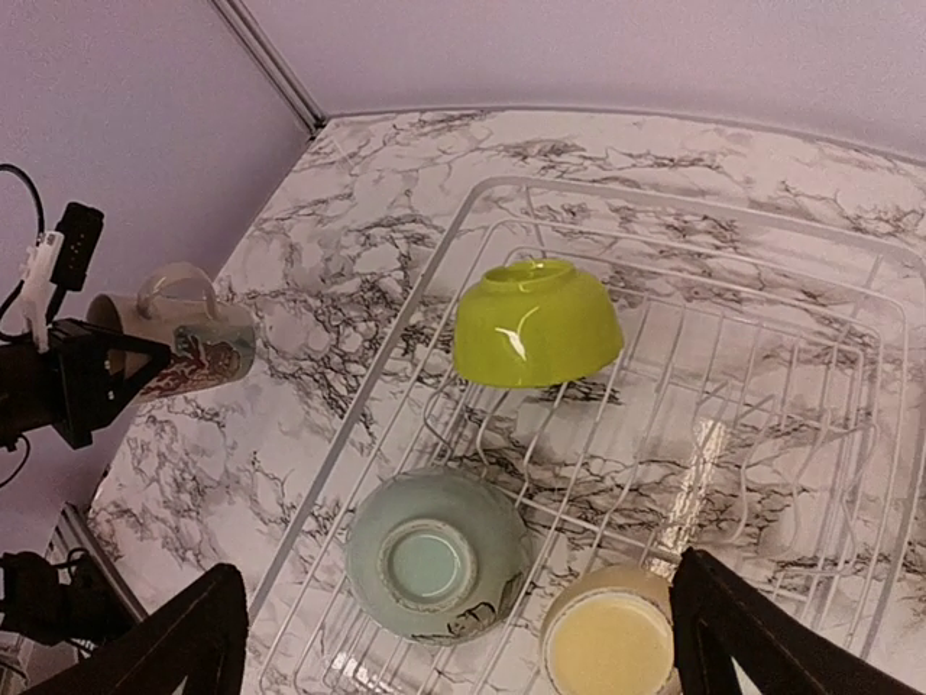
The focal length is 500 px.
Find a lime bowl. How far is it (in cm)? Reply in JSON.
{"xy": [538, 326], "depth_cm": 27.1}
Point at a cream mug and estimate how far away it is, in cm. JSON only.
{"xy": [210, 336], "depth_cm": 37.4}
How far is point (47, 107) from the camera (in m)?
0.43
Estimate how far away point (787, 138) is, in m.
0.39
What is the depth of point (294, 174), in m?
0.68
